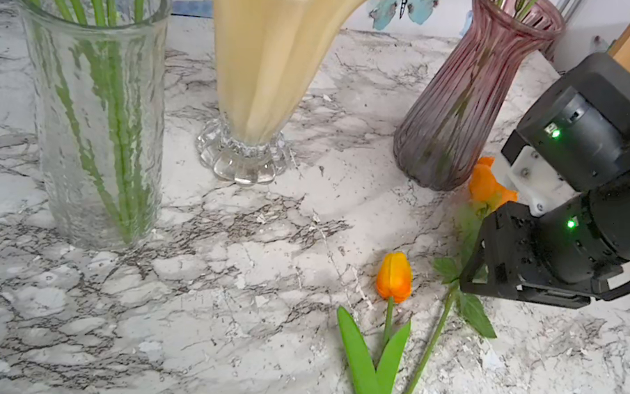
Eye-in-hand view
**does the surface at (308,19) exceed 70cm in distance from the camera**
no

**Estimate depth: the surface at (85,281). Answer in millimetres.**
384

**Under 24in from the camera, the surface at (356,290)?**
yes

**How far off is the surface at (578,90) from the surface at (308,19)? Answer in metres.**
0.19

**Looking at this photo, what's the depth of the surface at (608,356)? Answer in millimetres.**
465

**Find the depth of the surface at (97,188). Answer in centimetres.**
35

